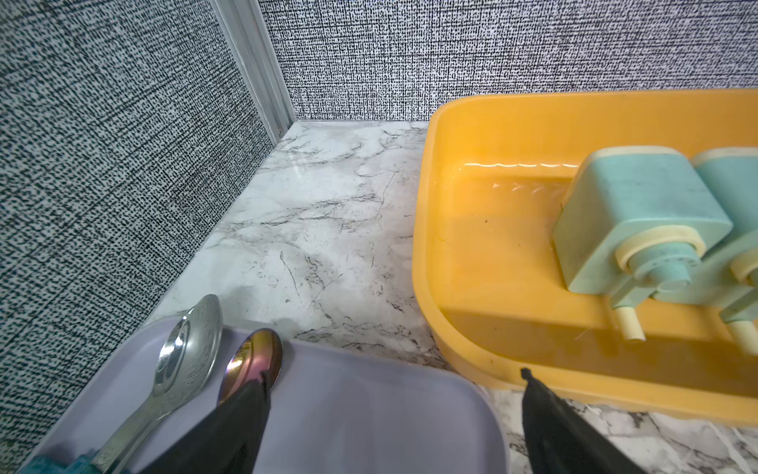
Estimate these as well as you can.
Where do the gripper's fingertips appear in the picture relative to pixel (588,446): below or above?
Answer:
Above.
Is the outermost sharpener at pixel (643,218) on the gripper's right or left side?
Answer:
Right.
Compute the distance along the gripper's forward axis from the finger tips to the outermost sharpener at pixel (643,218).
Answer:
2.5 inches.
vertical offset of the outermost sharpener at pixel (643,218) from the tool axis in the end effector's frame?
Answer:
1.4 inches up.
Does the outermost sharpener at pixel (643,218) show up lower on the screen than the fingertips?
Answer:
No.
